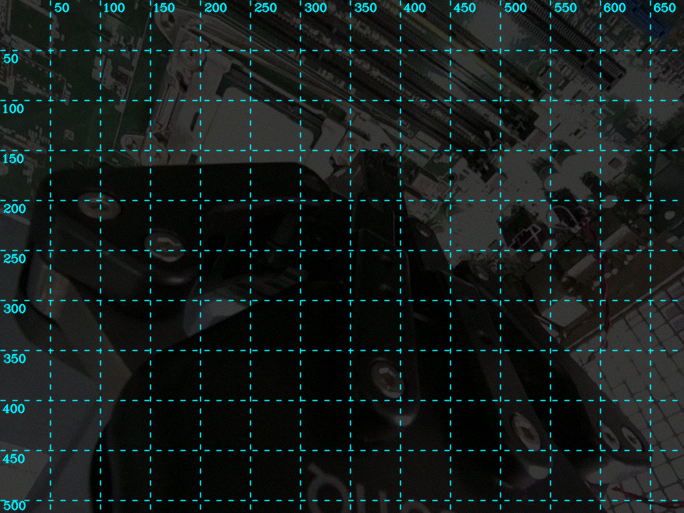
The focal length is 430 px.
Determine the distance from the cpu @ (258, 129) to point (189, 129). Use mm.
29 mm
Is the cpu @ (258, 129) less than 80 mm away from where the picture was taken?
no
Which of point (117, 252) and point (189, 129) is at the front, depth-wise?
point (117, 252)
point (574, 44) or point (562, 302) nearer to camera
point (574, 44)
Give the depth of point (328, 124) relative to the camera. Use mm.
168 mm
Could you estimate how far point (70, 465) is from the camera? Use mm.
152 mm
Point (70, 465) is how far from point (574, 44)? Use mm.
232 mm
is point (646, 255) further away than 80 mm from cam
yes
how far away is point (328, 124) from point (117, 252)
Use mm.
117 mm
